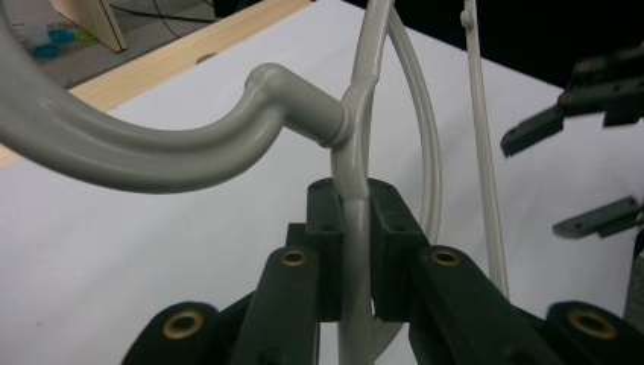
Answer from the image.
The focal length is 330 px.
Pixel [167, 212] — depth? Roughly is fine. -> 29 centimeters.
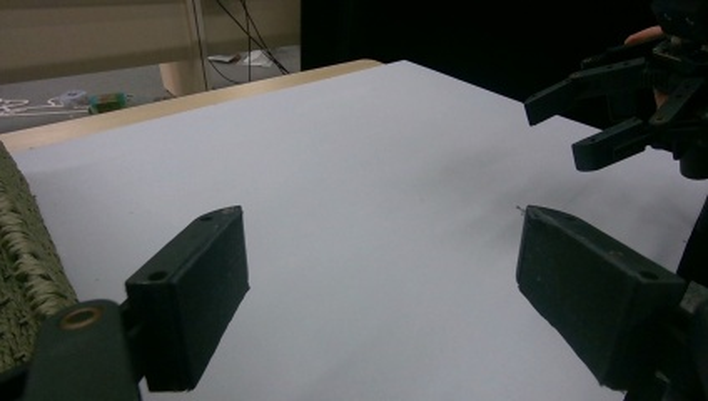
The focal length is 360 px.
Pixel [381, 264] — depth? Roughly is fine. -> 28 centimeters.
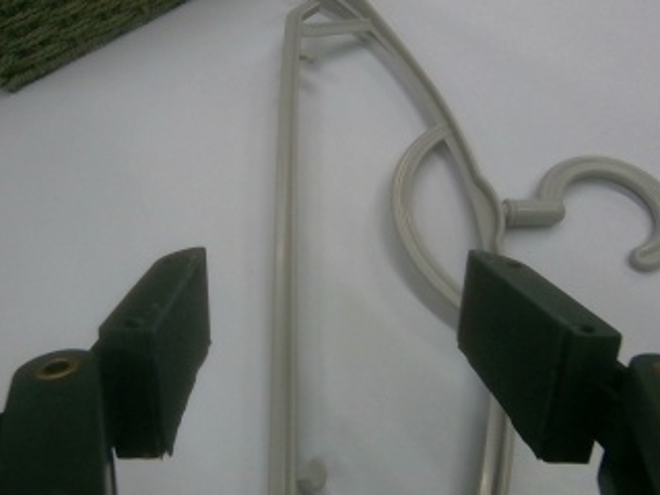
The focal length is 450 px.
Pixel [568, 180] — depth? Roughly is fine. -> 23 centimeters.
